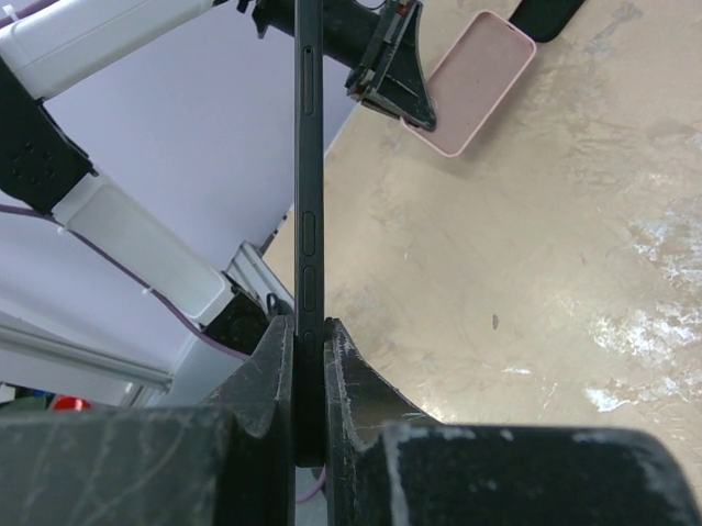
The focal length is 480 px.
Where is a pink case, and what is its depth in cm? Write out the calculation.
Pixel: (482, 65)
Endpoints: (440, 61), (498, 105)
Apparent span = sqrt((498 - 440)^2 + (105 - 61)^2) = 73 px
True span ≈ 8.3 cm
Distance = focal length * true span / apparent span = 480 * 8.3 / 73 = 54.6 cm
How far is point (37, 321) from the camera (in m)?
0.842
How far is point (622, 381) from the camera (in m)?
0.341
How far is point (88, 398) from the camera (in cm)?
93.9
